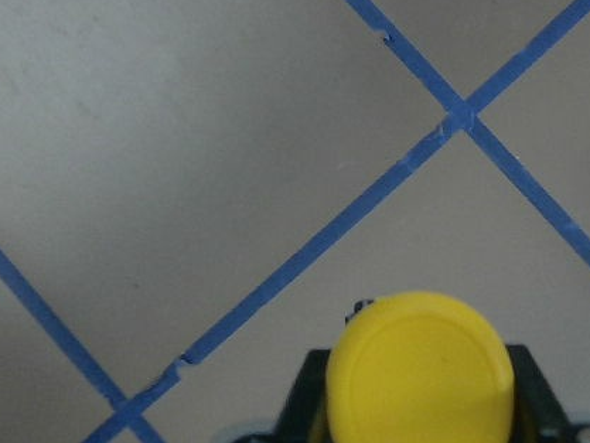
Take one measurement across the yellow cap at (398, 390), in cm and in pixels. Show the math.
Physical size ~ 3.9 cm
Edges: (327, 390), (512, 390)
Size in the image = 512 - 327 = 185 px
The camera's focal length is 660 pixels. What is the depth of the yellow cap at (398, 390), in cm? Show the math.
Distance from the camera = focal length * physical size / size in the image = 660 * 3.9 / 185 = 13.9 cm
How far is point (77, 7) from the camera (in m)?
0.362
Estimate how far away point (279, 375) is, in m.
0.352
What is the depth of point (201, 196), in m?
0.357
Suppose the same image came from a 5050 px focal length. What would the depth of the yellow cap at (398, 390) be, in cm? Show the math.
Distance from the camera = focal length * physical size / size in the image = 5050 * 3.9 / 185 = 106.5 cm
